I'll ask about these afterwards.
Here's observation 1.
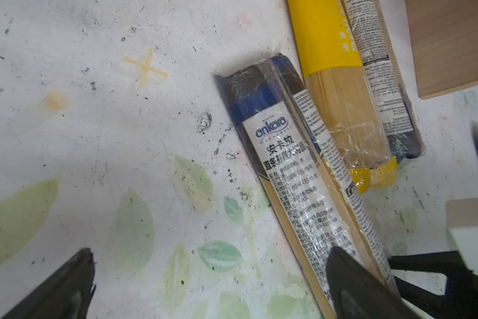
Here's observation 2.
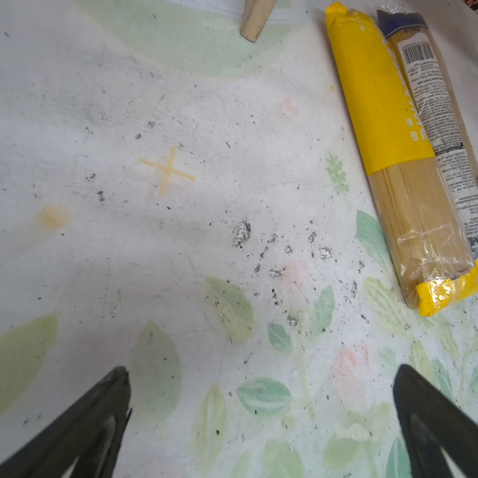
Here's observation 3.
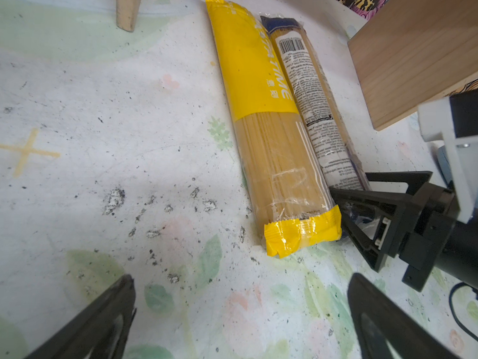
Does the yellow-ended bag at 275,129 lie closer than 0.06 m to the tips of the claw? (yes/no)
no

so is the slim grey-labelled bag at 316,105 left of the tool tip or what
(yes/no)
no

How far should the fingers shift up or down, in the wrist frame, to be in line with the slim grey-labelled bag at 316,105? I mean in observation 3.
Go 0.029 m up.

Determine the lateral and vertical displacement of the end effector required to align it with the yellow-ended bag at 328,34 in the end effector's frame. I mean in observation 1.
Shift it 0.127 m to the right and 0.059 m up.

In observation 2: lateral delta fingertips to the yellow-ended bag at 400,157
About 0.120 m to the right.

